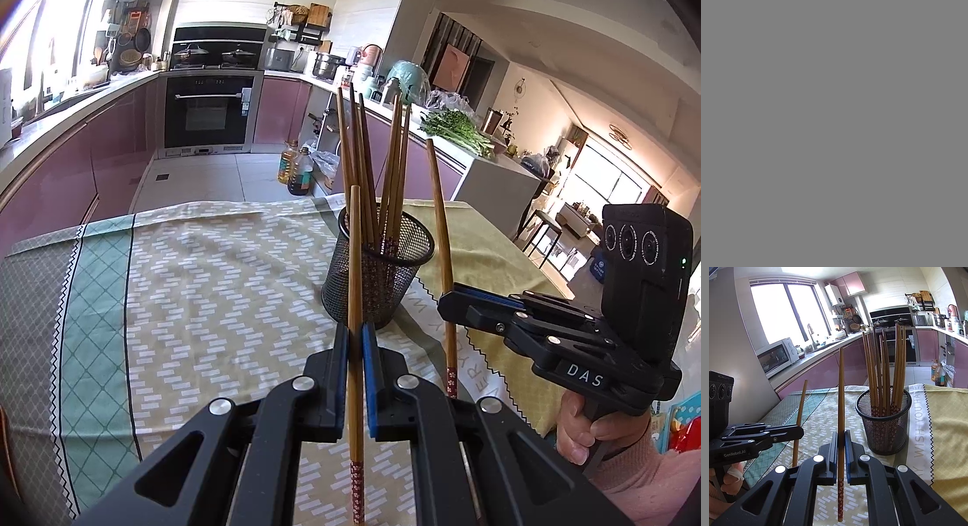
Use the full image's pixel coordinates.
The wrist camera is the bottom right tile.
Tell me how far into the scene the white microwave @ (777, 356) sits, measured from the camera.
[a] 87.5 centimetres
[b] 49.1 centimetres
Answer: a
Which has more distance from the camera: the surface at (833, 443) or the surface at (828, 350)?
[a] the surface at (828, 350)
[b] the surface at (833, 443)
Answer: a
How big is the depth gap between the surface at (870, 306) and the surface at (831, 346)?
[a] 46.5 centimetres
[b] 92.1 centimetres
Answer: b
